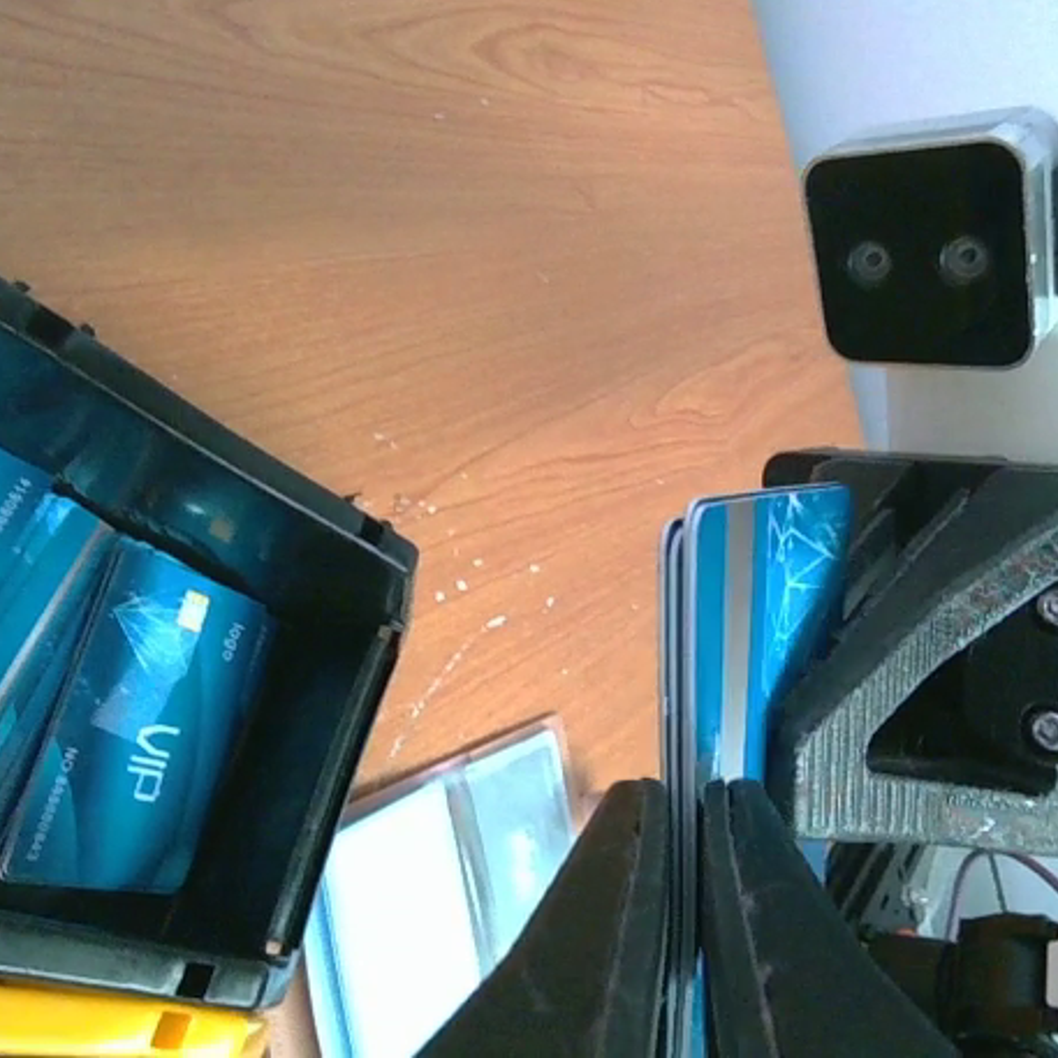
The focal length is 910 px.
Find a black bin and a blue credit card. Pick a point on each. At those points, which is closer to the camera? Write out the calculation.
Black bin: at (21, 376), depth ≈ 19.7 cm
Blue credit card: at (156, 700), depth ≈ 25.4 cm
Depths: 19.7 < 25.4
Closer: black bin
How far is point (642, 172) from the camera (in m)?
0.54
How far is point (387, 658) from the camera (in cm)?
28.9
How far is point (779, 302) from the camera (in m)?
0.67
